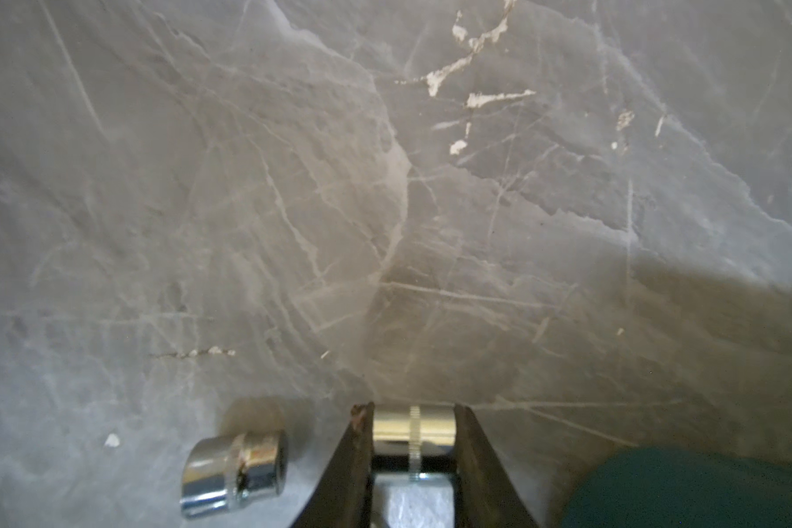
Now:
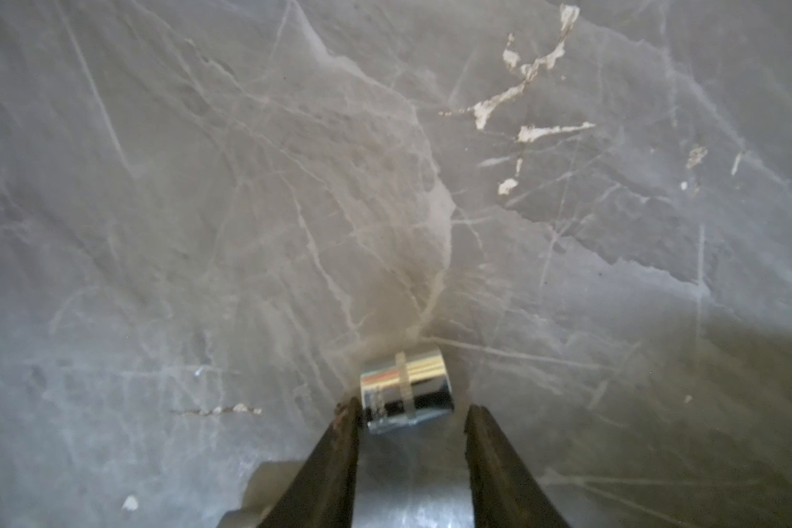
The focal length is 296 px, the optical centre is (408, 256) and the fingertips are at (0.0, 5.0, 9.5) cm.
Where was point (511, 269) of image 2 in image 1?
[462, 220]
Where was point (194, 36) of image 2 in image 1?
[164, 10]
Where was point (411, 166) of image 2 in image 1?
[370, 129]
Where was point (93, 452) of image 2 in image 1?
[75, 394]
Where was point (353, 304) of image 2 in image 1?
[319, 254]
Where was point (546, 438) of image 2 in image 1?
[495, 369]
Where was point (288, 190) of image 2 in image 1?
[257, 152]
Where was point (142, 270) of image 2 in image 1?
[119, 226]
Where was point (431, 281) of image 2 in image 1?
[390, 232]
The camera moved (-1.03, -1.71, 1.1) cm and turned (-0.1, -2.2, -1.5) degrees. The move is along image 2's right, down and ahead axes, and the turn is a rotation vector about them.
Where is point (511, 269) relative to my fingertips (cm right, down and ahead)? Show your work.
In image 1: (462, 220)
Lens distortion: small
Without the rotation = (462, 220) rotated by (0.1, 2.2, 1.5) degrees = (475, 221)
Shift in y = 221 - 269 = -48 px
Pixels from centre = 221 - 256 = -35 px
Depth = (focal length * move down - pixels from centre * move ahead) / shift = (296 * (-1.71) - (-35) * 1.1) / (-48) = (-506.16 - (-38.5)) / (-48) = -467.66 / (-48) = 9.7 cm
Right of the camera = (x - centre x) * depth / focal length = (511 - 408) * 9.7 / 296 = 3.4 cm
Down from the camera = (y - centre y) * depth / focal length = (269 - 256) * 9.7 / 296 = 0.4 cm
From the fingertips = (right, down, depth) - fingertips = (3.4, 0.4, 9.7) - (0.0, 5.0, 9.5) = (3.4, -4.6, 0.2) cm
Between the fingers? no
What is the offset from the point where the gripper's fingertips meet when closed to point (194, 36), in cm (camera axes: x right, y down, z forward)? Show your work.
In image 1: (164, 10)
Lens distortion: small, but non-square pixels can throw off triangulation
Depth ≈ 10.5 cm
Right of the camera ≈ -7.6 cm
Down from the camera ≈ -7.3 cm
From the fingertips = (right, down, depth) - fingertips = (-7.6, -7.3, 10.5) - (0.0, 5.0, 9.5) = (-7.6, -12.3, 1.0) cm
Between the fingers? no
